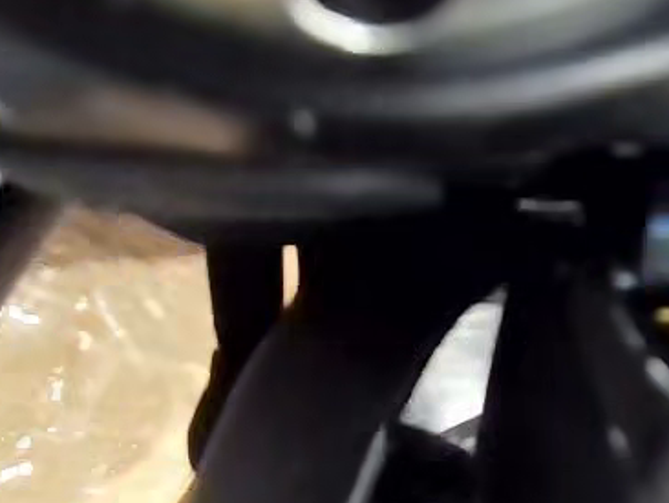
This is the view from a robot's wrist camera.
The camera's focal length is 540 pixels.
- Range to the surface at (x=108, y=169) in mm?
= 55
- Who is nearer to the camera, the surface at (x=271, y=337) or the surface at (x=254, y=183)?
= surface at (x=254, y=183)
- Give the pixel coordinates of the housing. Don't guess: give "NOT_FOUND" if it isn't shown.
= (x=298, y=480)
